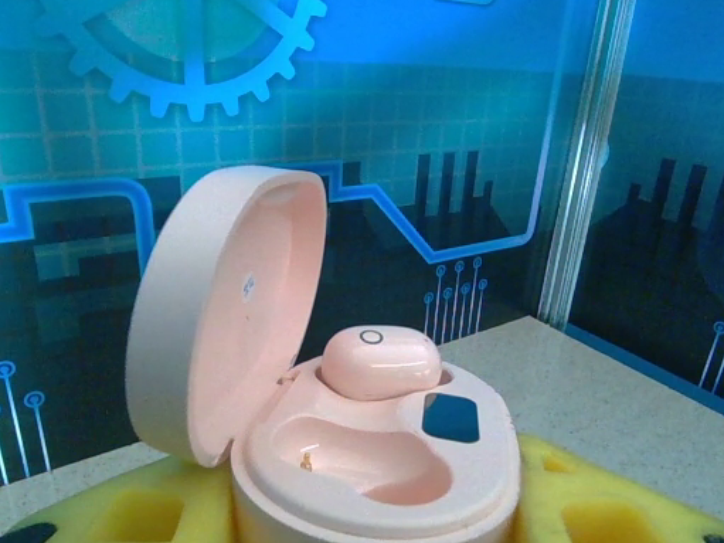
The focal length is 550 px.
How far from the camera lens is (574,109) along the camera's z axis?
83.2cm

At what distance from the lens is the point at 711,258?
742 millimetres

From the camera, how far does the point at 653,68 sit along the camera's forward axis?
2.494 ft

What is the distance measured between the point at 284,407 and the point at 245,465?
0.012 meters

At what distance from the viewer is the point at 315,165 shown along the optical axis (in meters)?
0.622

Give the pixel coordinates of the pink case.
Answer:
(369, 499)

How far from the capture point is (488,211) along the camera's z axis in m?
0.808

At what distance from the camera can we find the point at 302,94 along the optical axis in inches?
23.03

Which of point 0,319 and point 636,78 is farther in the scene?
point 636,78

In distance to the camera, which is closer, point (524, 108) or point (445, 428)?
point (445, 428)

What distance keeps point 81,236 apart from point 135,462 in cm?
24.4

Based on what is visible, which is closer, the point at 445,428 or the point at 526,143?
the point at 445,428

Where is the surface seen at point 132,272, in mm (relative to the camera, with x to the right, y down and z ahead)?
(-227, 1, 547)

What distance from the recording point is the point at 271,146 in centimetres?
58.5

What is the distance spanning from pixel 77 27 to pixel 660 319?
0.823m

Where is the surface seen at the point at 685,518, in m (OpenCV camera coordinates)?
(0.038, 0.029, 0.063)

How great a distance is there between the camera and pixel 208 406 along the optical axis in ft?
0.229

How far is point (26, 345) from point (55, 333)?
0.026 metres
